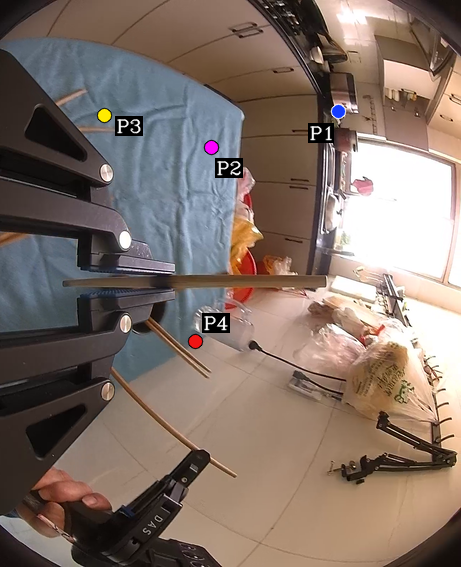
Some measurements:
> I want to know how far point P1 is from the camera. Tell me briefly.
Looks like 111.5cm.
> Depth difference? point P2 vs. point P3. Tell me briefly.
I'd say 22.7cm.
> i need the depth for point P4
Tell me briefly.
Somewhere near 63.0cm.
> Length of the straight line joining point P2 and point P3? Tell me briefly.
Looks like 28.7cm.
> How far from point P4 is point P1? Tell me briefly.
Straight line: 184.1cm.
